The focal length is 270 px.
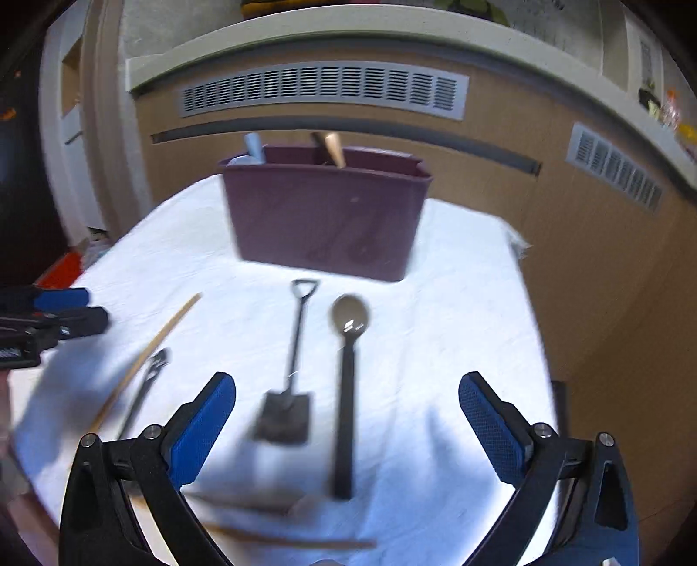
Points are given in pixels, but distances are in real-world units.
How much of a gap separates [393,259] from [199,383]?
0.189m

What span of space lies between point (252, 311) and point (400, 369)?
0.425ft

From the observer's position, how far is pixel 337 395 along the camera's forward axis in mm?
169

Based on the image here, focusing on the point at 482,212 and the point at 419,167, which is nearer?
the point at 419,167

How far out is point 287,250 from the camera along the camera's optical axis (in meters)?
0.249

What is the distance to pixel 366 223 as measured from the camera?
0.707 feet

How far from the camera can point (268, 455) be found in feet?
0.441

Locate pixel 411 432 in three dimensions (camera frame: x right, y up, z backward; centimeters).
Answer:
(4.0, -8.6, -15.0)

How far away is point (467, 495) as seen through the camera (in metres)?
0.116

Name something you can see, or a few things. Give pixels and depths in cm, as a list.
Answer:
- black-handled spoon (346, 392): 16.9 cm
- maroon utensil holder (325, 218): 21.9 cm
- white-clothed table (458, 305): 23.7 cm
- small shovel-shaped spoon (290, 392): 16.7 cm

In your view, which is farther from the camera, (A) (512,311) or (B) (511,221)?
(B) (511,221)

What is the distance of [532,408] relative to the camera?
0.157 metres

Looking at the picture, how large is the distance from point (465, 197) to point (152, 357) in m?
0.486

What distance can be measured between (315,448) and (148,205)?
2.740 feet

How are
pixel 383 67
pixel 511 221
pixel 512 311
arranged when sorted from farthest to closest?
1. pixel 511 221
2. pixel 383 67
3. pixel 512 311

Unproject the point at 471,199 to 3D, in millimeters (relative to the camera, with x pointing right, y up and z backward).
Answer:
(215, 167, -408)

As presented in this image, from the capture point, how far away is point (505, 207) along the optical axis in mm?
393

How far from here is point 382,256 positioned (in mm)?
236
